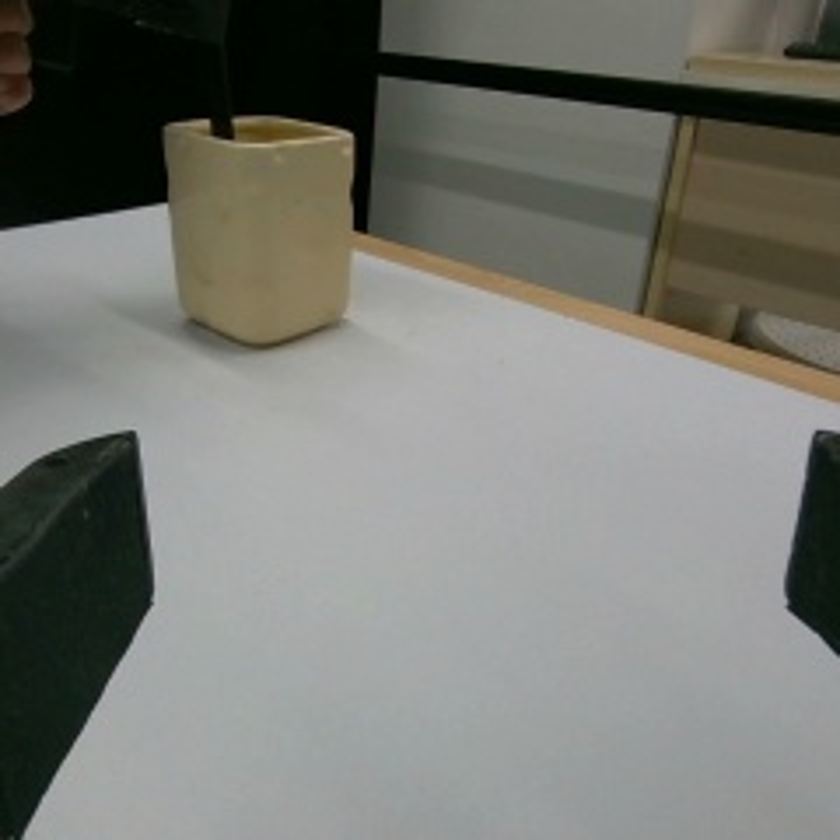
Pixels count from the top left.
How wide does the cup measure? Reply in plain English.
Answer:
The width of the cup is 9.8 cm.
